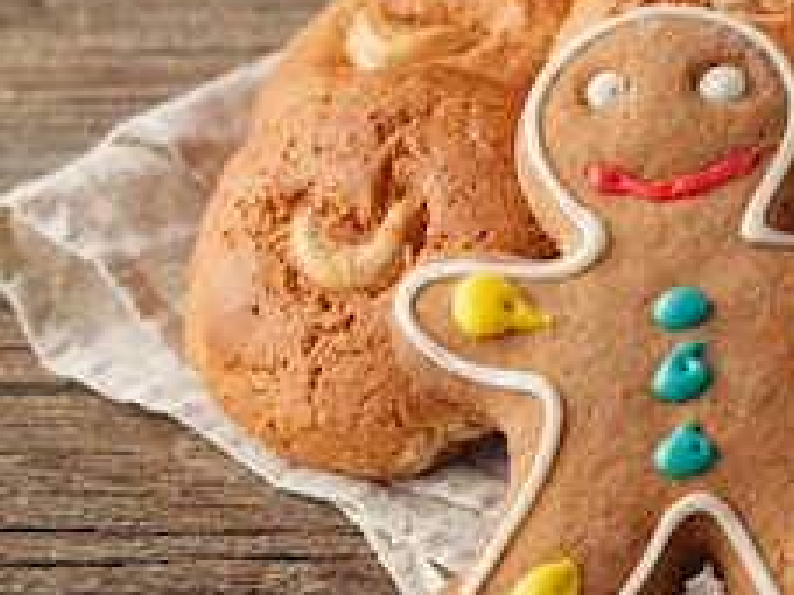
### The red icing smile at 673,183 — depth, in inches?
24 inches.

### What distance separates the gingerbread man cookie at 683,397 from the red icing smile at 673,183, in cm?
3 centimeters.

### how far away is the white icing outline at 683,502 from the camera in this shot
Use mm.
580 millimeters.

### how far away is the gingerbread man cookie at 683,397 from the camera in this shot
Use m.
0.59 meters.

